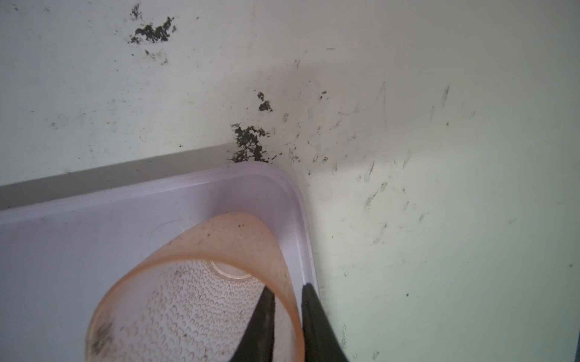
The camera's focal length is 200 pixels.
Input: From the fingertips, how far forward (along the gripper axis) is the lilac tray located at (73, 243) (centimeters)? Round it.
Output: Roughly 4 cm ahead of the tips.
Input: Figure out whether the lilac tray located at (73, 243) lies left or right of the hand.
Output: Hmm, left.
